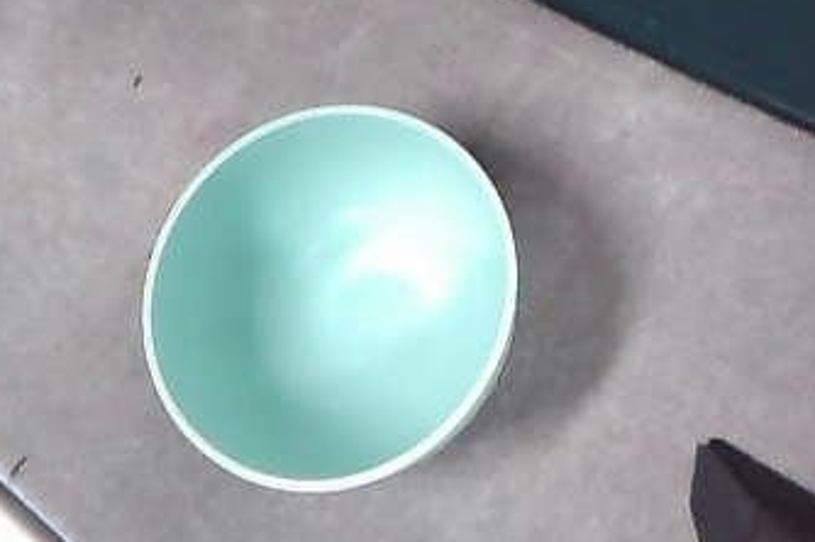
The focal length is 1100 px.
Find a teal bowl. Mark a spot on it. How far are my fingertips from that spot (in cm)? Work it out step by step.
Where the fingertips would meet: pixel (347, 481), depth ≈ 12.3 cm
Teal bowl: pixel (328, 316), depth ≈ 38.4 cm
Forward = object depth - fingertip depth = 38.4 - 12.3 = 26.1 cm
Right of the fingertips ≈ -0.5 cm
Down from the fingertips ≈ 0.5 cm
Distance = √(forward² + right² + down²) = √(26.1² + (-0.5)² + 0.5²) = 26.1 cm
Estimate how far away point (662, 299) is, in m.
0.35
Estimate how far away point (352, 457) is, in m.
0.33
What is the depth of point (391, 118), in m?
0.34
